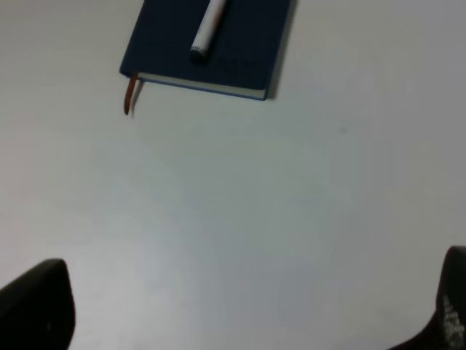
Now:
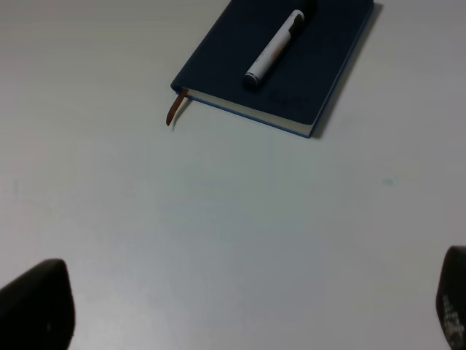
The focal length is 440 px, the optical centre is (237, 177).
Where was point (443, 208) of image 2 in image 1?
[394, 146]
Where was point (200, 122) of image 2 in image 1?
[157, 104]
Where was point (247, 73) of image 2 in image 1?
[192, 47]
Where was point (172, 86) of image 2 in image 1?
[120, 71]
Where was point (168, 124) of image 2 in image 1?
[126, 113]
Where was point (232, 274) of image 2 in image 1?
[219, 246]
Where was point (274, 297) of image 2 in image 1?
[260, 258]
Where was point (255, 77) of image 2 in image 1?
[201, 50]
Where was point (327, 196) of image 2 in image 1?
[290, 155]
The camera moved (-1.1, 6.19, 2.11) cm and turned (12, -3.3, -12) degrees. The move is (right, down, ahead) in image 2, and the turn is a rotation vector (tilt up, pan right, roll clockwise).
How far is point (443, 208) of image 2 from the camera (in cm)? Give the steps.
Match in image 1: (394, 146)
Lens distortion: small
Corrected for the turn = (394, 146) rotated by (-12, 3.3, 12) degrees = (419, 276)
Shift in y = 276 - 208 = 68 px
Pixels from centre = 276 - 177 = 99 px
Depth = (focal length × move down - pixels from centre × move ahead) / shift = (440 × 6.19 - 99 × 2.11) / 68 = (2723.6 - 208.89) / 68 = 2514.71 / 68 = 37.0 cm
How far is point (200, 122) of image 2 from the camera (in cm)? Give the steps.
Match in image 1: (157, 104)
Lens distortion: small
Corrected for the turn = (157, 104) rotated by (-12, 3.3, 12) degrees = (191, 184)
Shift in y = 184 - 122 = 62 px
Pixels from centre = 184 - 177 = 7 px
Depth = (focal length × move down - pixels from centre × move ahead) / shift = (440 × 6.19 - 7 × 2.11) / 62 = (2723.6 - 14.77) / 62 = 2708.83 / 62 = 43.7 cm
